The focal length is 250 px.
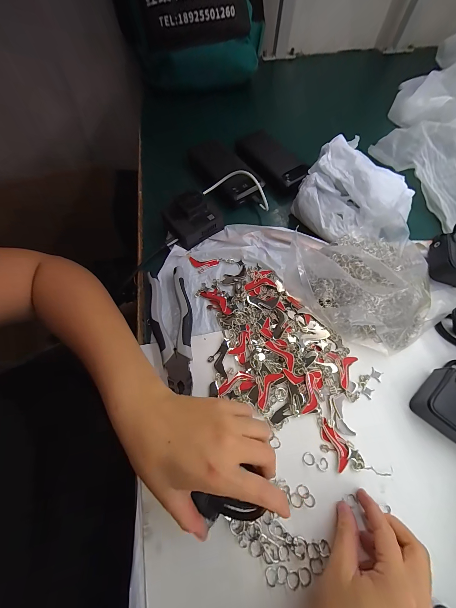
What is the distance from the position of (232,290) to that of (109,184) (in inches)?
34.70

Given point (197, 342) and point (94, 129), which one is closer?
point (197, 342)

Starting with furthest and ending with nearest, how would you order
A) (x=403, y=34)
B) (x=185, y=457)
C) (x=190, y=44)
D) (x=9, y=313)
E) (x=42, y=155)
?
(x=42, y=155)
(x=403, y=34)
(x=190, y=44)
(x=9, y=313)
(x=185, y=457)

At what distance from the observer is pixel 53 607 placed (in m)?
0.290

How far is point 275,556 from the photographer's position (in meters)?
0.238

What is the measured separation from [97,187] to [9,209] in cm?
39.1

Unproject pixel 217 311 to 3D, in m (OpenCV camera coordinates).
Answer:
(-0.015, 0.011, 0.348)

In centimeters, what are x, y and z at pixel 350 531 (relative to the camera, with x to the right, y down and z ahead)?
(11.3, 20.9, 22.7)

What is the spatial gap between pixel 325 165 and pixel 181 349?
331mm

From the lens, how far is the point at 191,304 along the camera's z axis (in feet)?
1.161

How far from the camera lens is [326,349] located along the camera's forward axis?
32.2 cm

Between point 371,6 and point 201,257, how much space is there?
0.951 metres

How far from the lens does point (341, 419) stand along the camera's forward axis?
289mm

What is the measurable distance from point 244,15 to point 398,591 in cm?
83.0

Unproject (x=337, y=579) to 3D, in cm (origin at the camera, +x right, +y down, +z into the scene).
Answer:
(8.7, 21.8, 19.6)

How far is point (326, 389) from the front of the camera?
302mm

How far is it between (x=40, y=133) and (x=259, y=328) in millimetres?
971

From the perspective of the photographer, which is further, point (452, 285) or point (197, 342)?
point (452, 285)

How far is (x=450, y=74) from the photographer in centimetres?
49.9

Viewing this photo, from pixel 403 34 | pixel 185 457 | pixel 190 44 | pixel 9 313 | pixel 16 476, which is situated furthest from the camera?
pixel 403 34

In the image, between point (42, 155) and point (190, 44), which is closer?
point (190, 44)

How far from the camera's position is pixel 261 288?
36.1 cm

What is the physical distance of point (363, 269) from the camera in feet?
1.114
